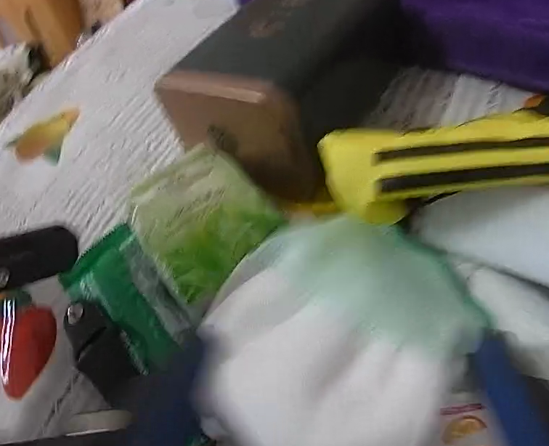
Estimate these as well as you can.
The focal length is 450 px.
Q1. distance camera the spot at (77, 154)
A1. About 29.9cm from the camera.

Q2. Compared with the spot at (26, 239), is the spot at (526, 34) farther from the camera?
A2. yes

Q3. Depth check: is the spot at (468, 78) in front of the spot at (313, 115) from the camera's point of view?
A3. no

Q4. What's the z-distance of the spot at (171, 80) from the camera?
A4. Close to 20.0cm.

Q5. the depth at the spot at (181, 388)?
A5. 9.1cm, roughly.

Q6. Checking: how far is the spot at (77, 154) from the spot at (313, 115)?
A6. roughly 19.5cm

Q7. how far the spot at (171, 80) from the spot at (26, 239)
A7. The distance is about 10.1cm.

